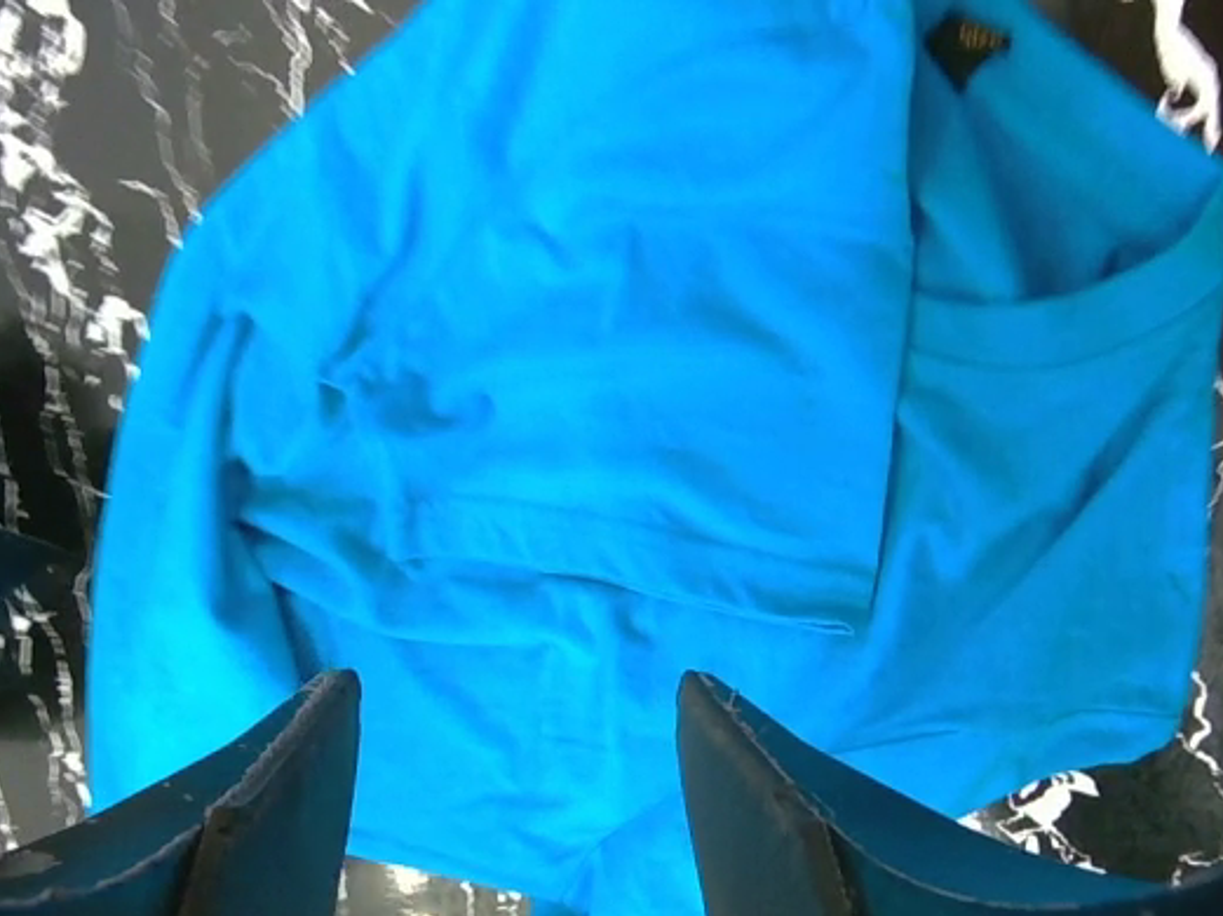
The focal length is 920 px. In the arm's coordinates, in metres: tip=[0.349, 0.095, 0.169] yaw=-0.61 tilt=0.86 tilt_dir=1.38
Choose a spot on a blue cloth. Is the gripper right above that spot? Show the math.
Blue cloth: at (550, 398)
Going straight down, the gripper lands at: (728, 587)
Offset right in the image ≈ -0.056 m
Offset up in the image ≈ 0.060 m
Image right, in the arm's axes = (cos(yaw), sin(yaw)) = (cos(-0.61), sin(-0.61)) = (0.820, -0.573)
Image up, in the arm's axes = (-sin(yaw), cos(yaw)) = (0.573, 0.820)
Move = offset right * image right + offset up * image up = -0.056 * (0.820, -0.573) + 0.060 * (0.573, 0.820) = (-0.012, 0.081) m
Goal = tip + move = (0.349, 0.095) + (-0.012, 0.081) = (0.337, 0.176) m
Distance to move = sqrt((-0.012)^2 + 0.081^2) = 0.082 m
Lined up (within 0.02 m)? 0.082 >= 0.02, so no
